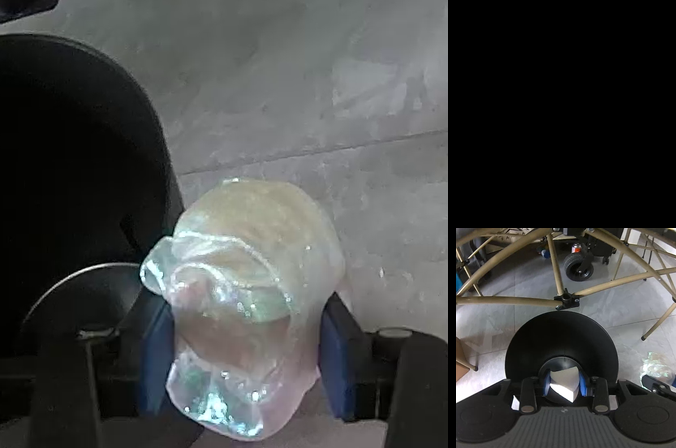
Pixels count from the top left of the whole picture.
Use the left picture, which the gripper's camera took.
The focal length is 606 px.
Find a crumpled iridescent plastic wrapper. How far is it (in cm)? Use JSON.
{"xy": [244, 293], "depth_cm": 12.2}
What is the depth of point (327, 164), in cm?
57.7
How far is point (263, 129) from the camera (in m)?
0.604
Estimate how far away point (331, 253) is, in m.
0.135
